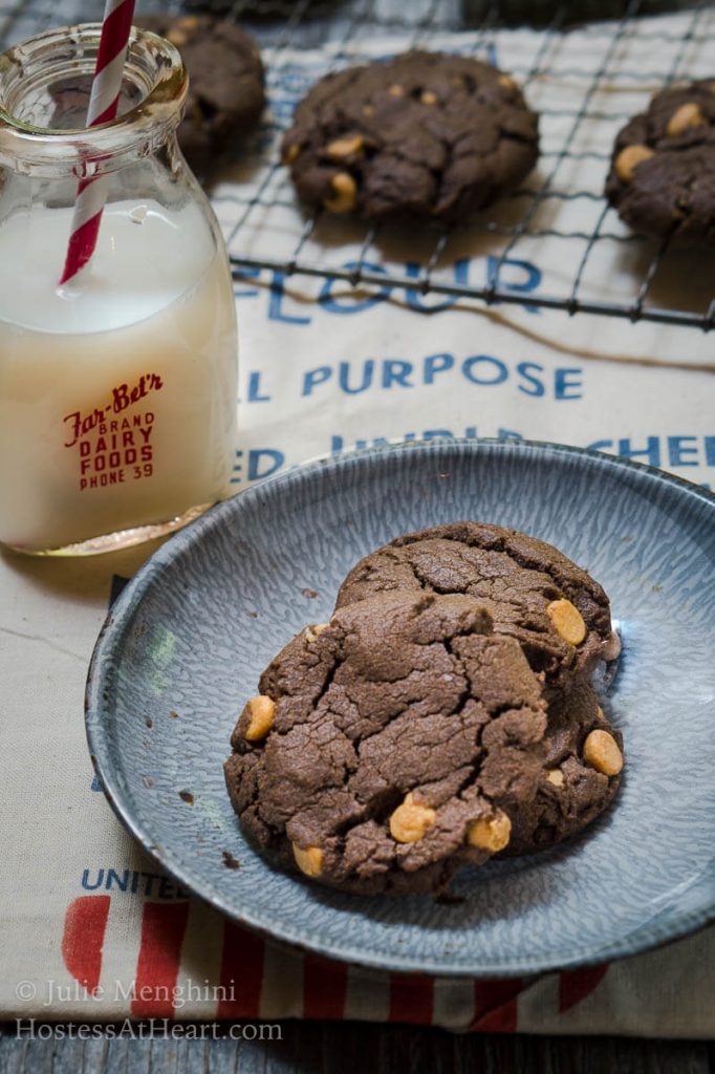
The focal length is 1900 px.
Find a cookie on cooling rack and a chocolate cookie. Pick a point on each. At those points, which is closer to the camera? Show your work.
Cookie on cooling rack: at (410, 137), depth ≈ 56.2 cm
Chocolate cookie: at (389, 746), depth ≈ 38.5 cm
Depths: 38.5 < 56.2
Closer to the camera: chocolate cookie
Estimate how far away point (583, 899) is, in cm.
38.5
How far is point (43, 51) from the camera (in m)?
0.44
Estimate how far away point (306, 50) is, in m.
0.65
